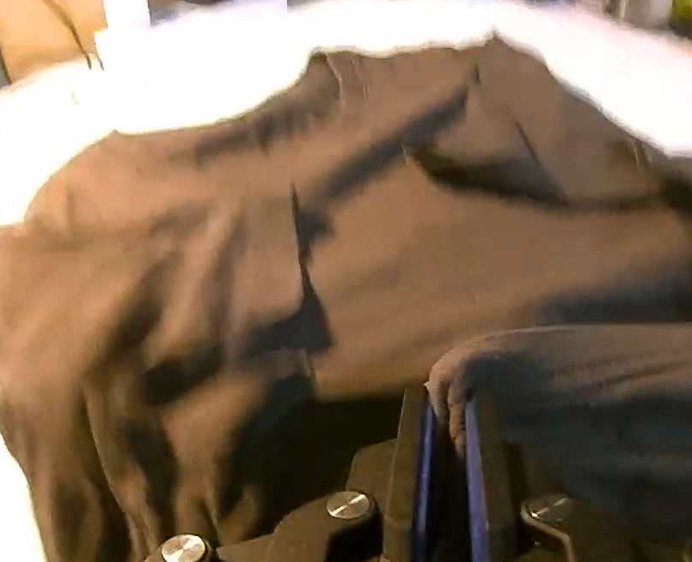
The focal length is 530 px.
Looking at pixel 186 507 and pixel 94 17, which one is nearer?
pixel 186 507

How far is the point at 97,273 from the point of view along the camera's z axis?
0.695ft

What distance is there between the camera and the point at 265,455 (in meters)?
0.154

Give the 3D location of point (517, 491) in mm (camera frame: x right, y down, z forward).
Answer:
(27, 35, 80)

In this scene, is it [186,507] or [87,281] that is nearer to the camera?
[186,507]

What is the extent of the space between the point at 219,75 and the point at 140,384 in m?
0.299

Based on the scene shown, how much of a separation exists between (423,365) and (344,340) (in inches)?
1.58

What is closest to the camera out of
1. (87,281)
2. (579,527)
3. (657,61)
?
(579,527)

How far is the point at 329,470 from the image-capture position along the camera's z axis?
0.158m

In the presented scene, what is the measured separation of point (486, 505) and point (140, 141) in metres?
0.300

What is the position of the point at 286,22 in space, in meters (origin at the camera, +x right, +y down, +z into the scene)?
(-0.065, -0.244, 0.464)

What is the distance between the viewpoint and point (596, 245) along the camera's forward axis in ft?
0.775

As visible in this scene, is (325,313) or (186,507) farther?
(325,313)

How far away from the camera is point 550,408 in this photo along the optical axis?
123mm

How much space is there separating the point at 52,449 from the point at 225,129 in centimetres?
22.0

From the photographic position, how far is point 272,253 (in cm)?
23.6

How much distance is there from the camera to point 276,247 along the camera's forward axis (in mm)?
239

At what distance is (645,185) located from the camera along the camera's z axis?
257 mm

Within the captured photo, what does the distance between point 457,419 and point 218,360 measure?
0.097m

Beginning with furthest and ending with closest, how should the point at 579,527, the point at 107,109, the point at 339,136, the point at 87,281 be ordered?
1. the point at 107,109
2. the point at 339,136
3. the point at 87,281
4. the point at 579,527

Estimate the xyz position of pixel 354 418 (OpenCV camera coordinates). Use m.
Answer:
(0.002, 0.044, 0.166)

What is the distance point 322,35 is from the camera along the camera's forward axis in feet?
1.433

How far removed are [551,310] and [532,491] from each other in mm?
120
